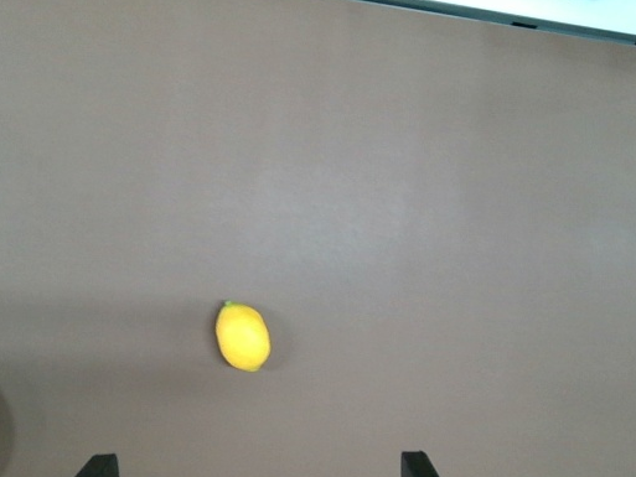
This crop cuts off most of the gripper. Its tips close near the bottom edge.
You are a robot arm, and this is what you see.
[request] If the jaws kept going straight ahead, would they pass within 3.5 centimeters of the lemon near (242, 331)?
A: Yes
B: No
[reply] B
[request] How far should I advance the hand so its fingertips are level with the lemon near (242, 331)?
A: 40.2 centimeters
B: 22.2 centimeters
[reply] A
